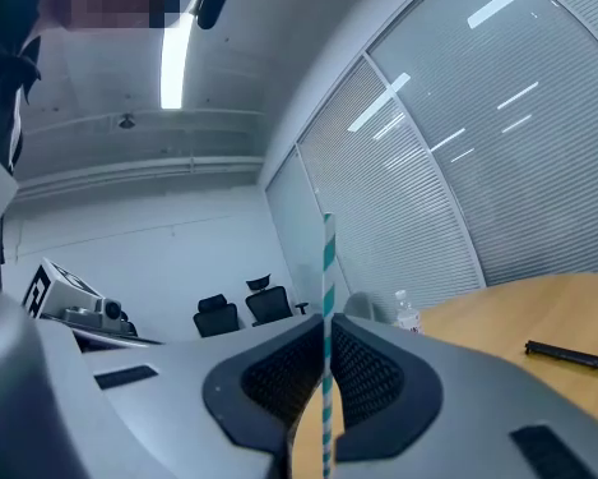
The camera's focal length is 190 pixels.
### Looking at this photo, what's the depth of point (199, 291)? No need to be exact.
2.4 m.

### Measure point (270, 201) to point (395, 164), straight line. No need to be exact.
2.0 m.

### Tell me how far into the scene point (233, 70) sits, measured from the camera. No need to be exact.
1.8 m.

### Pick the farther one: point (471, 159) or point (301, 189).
Point (301, 189).

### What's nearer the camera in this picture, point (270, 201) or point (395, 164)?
Point (395, 164).

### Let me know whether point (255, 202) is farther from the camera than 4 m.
Nope.

